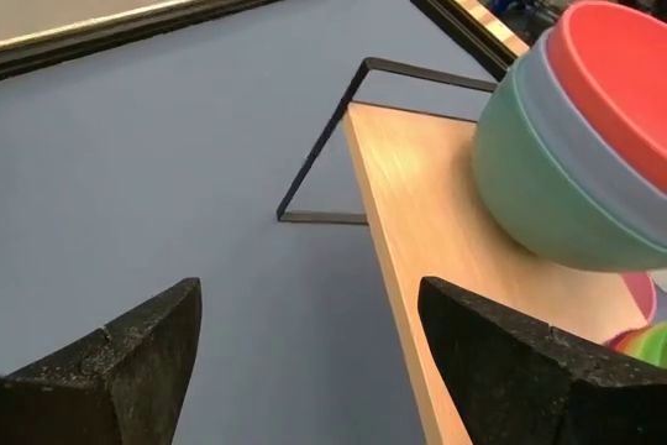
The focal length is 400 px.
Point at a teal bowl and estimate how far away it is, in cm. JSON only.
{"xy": [550, 216], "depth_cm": 20.7}
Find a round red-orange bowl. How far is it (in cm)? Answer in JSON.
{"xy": [608, 38], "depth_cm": 22.8}
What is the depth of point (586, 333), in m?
0.250
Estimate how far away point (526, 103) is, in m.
0.207
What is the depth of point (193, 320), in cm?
9.5
